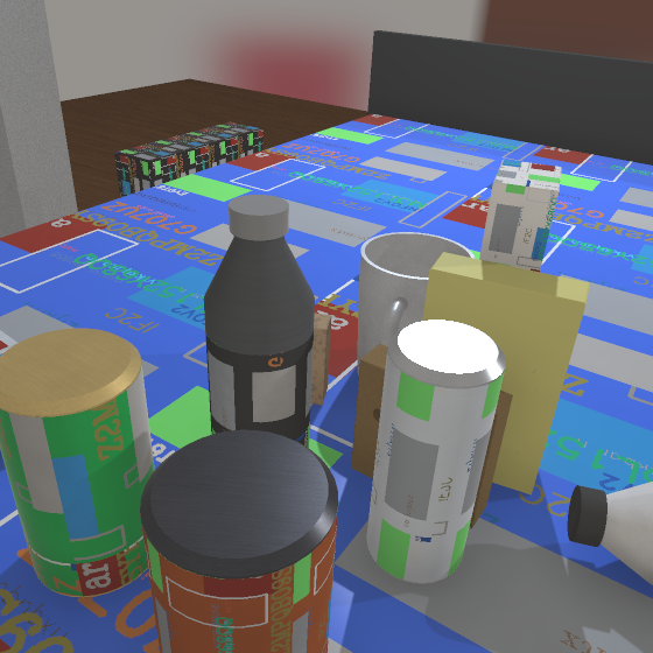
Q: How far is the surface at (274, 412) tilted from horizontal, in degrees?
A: 90 degrees.
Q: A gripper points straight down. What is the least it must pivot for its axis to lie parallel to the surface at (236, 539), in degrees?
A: 90 degrees.
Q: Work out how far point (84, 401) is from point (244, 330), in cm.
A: 9 centimeters.
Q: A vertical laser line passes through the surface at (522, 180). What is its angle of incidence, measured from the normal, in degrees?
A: 1 degree.
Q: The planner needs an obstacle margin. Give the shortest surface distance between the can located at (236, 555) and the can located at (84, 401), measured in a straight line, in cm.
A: 3 centimeters.
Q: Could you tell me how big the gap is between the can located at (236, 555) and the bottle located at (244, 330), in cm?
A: 6 centimeters.
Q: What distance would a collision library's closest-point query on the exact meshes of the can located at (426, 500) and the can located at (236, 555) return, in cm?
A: 5 centimeters.
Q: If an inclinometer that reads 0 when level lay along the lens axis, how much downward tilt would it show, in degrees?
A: 31 degrees.
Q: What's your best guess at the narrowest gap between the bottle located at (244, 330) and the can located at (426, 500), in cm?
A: 5 centimeters.
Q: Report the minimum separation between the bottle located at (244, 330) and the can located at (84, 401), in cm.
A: 4 centimeters.
